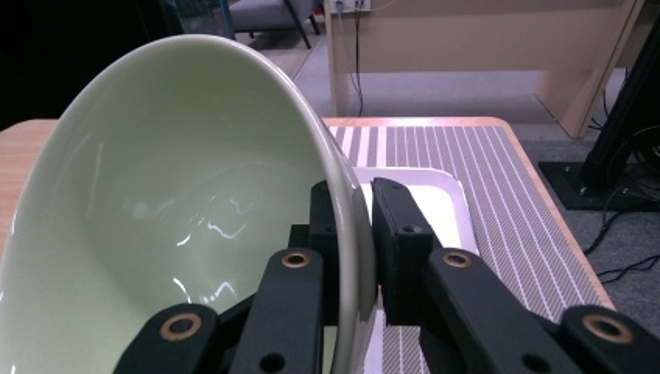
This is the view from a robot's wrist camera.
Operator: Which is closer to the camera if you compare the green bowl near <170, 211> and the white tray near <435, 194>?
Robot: The green bowl
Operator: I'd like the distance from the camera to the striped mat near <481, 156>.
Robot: About 40 cm
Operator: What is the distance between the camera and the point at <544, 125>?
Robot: About 173 cm
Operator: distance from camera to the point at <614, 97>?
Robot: About 157 cm
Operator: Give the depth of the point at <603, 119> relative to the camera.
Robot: About 167 cm
